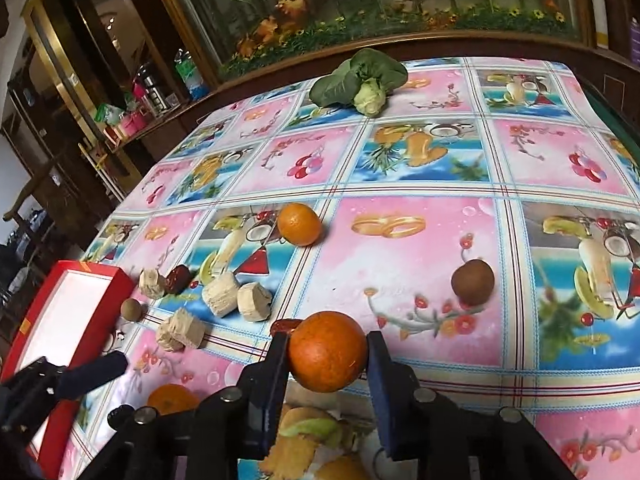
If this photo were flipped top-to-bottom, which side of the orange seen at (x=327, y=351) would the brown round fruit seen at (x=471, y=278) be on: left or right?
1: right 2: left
1
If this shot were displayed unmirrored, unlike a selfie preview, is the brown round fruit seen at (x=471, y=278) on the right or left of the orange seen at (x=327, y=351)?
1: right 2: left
1
